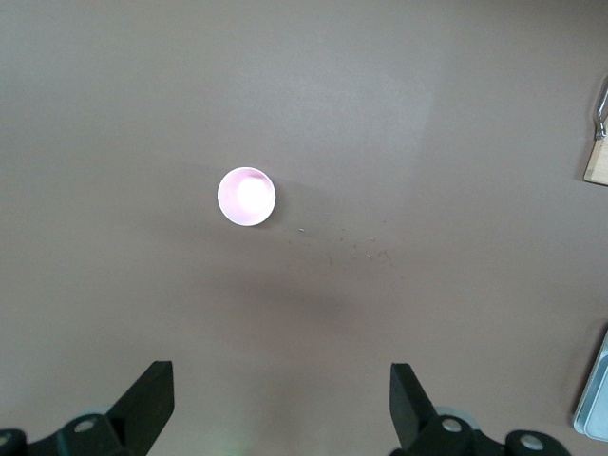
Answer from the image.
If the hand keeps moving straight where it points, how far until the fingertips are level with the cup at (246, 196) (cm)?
40.1 cm

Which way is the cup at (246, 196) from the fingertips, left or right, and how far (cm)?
Left 8.2 cm

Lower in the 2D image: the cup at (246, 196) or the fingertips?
The fingertips

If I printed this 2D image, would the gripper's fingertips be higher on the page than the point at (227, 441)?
Yes

